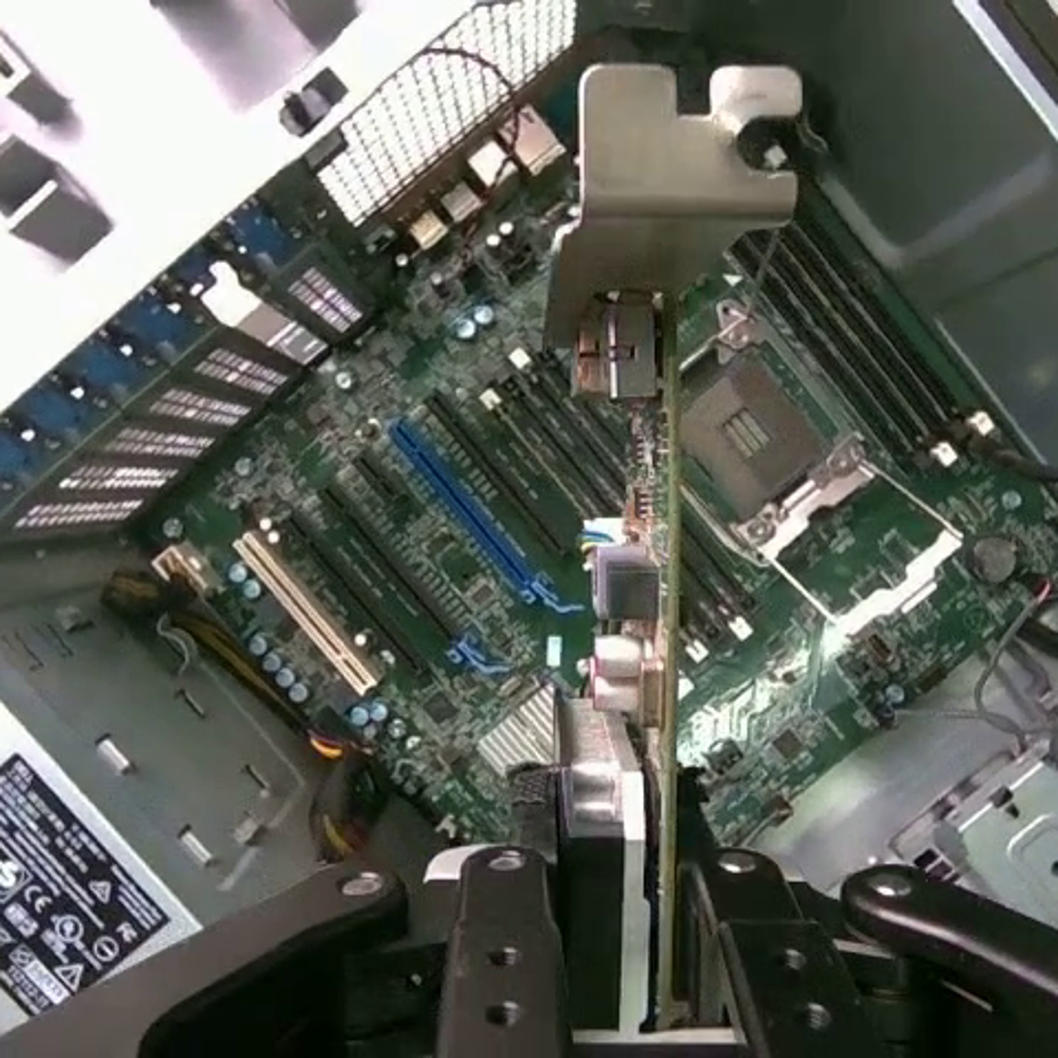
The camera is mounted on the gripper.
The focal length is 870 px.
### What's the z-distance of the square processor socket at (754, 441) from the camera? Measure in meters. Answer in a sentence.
Seen from the camera, the square processor socket at (754, 441) lies at a depth of 0.383 meters.

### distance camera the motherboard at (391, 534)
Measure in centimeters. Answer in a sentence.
The camera is separated from the motherboard at (391, 534) by 38.4 centimeters.

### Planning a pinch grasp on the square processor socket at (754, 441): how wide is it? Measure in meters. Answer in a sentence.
The square processor socket at (754, 441) has a width of 0.047 meters.

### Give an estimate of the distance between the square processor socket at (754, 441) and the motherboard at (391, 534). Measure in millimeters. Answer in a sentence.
The square processor socket at (754, 441) and the motherboard at (391, 534) sit about 165 millimeters from each other.

